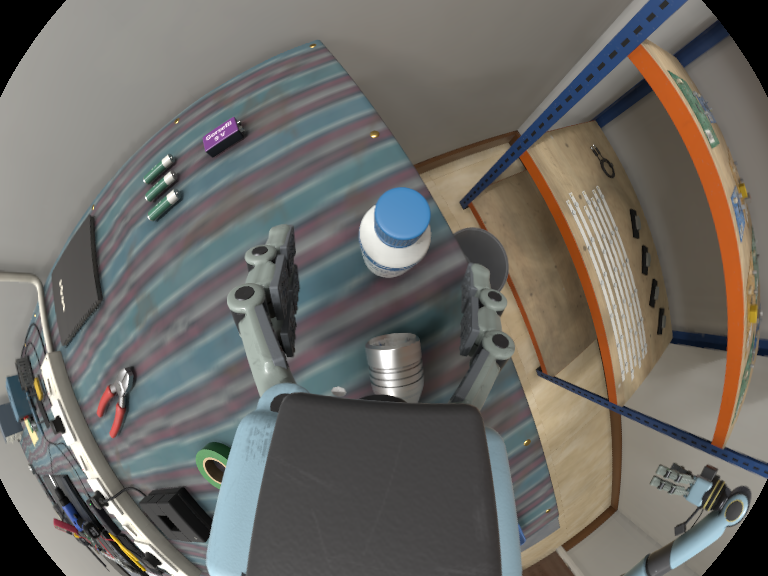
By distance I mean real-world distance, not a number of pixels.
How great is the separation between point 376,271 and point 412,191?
87 mm

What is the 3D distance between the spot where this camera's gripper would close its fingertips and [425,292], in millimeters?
94

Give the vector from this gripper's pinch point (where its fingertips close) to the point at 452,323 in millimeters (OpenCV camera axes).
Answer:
(65, 43, 85)

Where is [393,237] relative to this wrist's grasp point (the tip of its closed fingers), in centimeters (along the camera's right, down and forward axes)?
(0.6, -1.2, -3.3)

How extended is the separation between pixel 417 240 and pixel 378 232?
0.072 feet

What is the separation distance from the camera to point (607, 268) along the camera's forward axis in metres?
0.532

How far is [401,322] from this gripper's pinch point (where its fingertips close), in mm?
95

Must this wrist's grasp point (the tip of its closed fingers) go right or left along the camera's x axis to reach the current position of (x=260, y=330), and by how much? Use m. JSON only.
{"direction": "left", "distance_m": 0.037}

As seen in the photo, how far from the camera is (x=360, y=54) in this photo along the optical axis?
322 millimetres

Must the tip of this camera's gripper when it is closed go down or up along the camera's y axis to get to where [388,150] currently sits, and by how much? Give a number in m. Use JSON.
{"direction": "up", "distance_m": 0.126}

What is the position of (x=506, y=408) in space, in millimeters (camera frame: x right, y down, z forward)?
(129, 127, 231)

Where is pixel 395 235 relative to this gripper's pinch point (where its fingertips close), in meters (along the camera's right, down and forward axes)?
(0.007, -0.013, -0.034)

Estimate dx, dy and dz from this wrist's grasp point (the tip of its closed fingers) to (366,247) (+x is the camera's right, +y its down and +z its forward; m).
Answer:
(-0.008, -0.013, 0.002)

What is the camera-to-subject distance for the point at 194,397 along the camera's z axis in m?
0.216

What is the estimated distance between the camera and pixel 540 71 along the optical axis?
20.08 inches

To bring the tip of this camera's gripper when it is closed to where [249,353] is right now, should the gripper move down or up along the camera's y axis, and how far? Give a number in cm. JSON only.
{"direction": "down", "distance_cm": 3.1}

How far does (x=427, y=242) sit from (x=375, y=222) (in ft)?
0.145

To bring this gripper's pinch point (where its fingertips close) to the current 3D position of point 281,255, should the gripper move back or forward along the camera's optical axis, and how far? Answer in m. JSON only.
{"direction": "back", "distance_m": 0.038}

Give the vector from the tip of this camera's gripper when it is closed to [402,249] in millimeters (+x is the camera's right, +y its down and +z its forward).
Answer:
(12, -10, -8)

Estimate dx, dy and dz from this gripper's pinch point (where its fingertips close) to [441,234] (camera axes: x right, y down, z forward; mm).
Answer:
(55, -39, 87)
